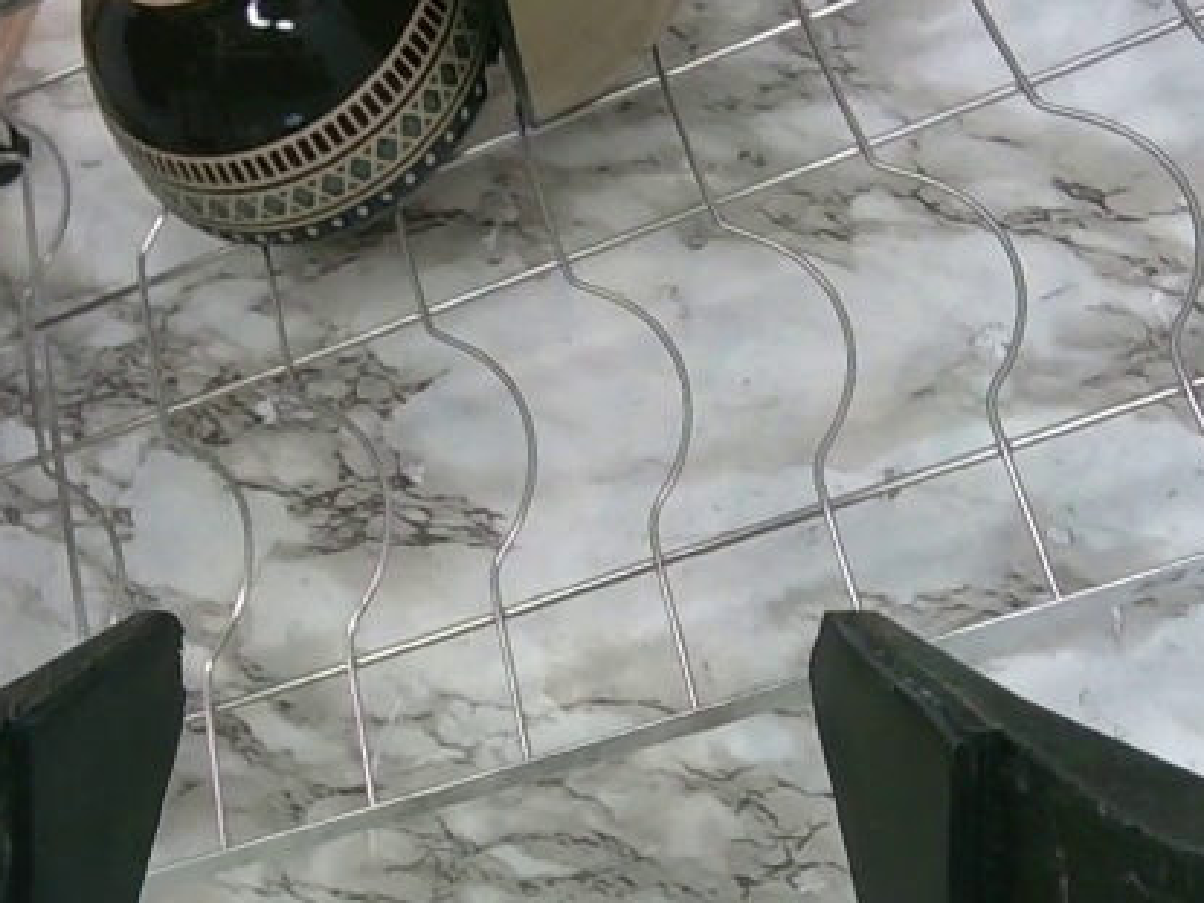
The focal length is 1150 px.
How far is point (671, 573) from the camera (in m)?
0.301
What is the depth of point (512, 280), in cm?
33.8
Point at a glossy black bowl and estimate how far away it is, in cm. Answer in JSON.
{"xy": [285, 13], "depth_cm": 24.3}
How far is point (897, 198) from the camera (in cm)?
31.2
